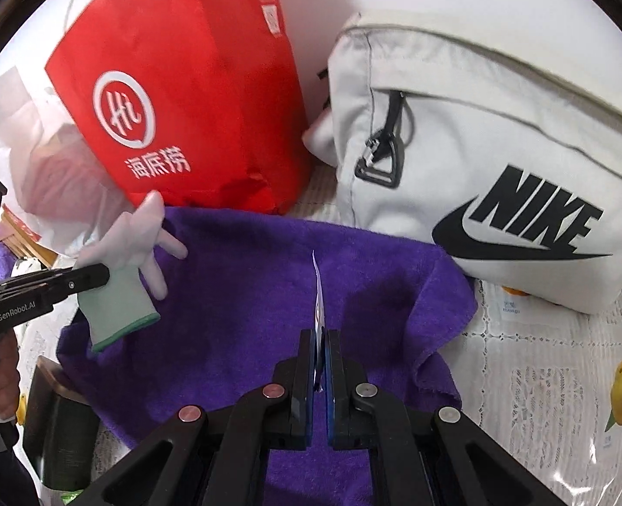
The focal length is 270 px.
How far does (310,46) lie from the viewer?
216mm

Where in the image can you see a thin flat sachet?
[319,295]

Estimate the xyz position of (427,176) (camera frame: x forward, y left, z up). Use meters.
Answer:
(0.147, -0.071, 0.048)

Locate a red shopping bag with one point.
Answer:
(183, 104)

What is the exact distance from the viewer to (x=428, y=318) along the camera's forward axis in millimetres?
141

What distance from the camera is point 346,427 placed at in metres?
0.064

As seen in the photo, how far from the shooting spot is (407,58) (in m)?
0.124

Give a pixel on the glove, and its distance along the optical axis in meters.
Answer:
(133,252), 0.201 meters

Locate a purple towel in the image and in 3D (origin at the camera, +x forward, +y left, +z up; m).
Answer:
(270,287), at (0.211, 0.032, -0.027)

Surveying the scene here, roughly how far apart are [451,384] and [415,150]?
0.446 feet

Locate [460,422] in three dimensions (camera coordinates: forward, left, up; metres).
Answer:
(0.056, -0.042, -0.048)

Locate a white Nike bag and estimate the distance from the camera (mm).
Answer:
(487, 169), 124 mm

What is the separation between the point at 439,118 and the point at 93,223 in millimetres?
402

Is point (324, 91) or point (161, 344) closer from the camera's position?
point (161, 344)

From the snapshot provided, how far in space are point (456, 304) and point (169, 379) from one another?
0.718ft

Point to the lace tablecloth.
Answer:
[552,365]

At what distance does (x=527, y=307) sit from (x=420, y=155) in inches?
5.78

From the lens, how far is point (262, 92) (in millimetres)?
179

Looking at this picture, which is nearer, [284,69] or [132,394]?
[132,394]

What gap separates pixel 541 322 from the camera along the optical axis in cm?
14.8

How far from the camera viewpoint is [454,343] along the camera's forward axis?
0.520 feet

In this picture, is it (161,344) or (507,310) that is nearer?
(507,310)

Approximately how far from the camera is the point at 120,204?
0.994 feet
